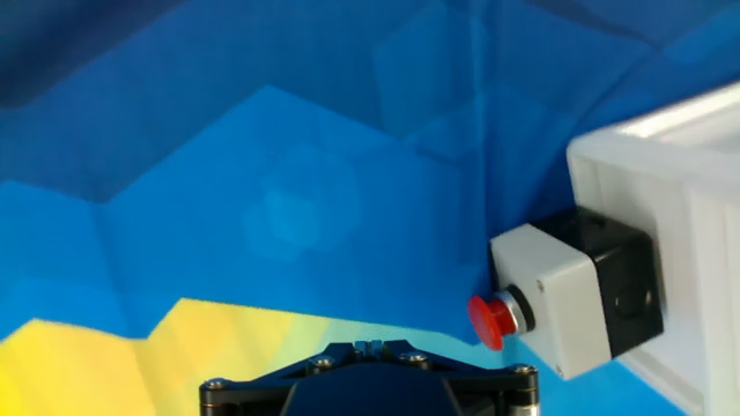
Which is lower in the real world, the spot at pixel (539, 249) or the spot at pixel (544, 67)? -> The spot at pixel (544, 67).
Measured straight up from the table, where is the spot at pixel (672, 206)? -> Approx. 7.4 cm.
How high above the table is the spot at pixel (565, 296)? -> Approx. 6.8 cm.
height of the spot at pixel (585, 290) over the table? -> Approx. 6.9 cm.
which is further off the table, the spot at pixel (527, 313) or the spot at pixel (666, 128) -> The spot at pixel (527, 313).
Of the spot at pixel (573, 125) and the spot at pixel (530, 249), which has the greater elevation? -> The spot at pixel (530, 249).
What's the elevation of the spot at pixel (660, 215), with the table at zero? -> Approx. 6.7 cm.
